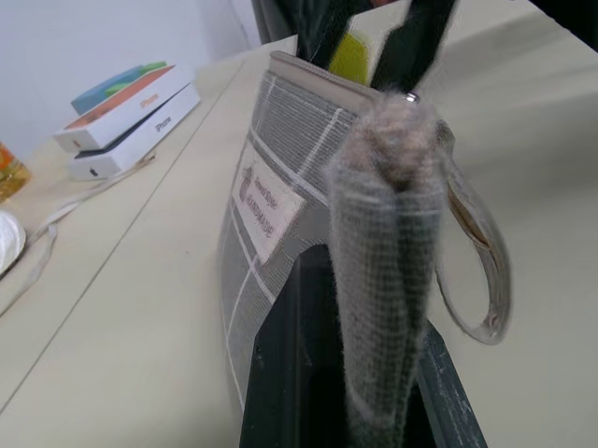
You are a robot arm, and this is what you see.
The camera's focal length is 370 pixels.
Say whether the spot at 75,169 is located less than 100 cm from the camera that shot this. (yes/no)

yes

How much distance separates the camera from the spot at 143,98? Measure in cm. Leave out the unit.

45

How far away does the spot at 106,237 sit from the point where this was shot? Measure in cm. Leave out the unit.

32

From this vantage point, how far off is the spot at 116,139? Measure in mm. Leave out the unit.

428

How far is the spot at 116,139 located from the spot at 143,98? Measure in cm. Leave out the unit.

7

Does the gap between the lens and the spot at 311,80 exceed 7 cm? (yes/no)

yes

